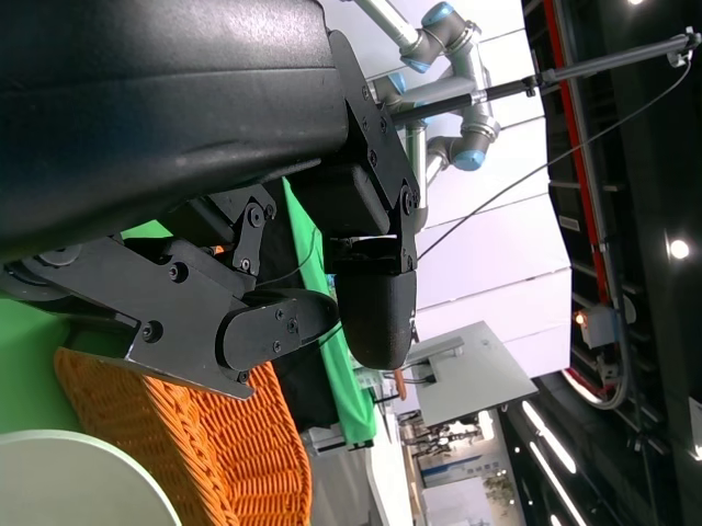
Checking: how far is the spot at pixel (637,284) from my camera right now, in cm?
Somewhere near 371 centimeters.
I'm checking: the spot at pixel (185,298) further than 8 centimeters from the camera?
yes
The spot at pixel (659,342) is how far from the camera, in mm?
The spot at pixel (659,342) sits about 3444 millimeters away.
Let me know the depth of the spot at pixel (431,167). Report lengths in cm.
About 172 centimeters.
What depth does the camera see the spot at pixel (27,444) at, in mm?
I'd say 159 millimeters.
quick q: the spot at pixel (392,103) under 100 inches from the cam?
yes
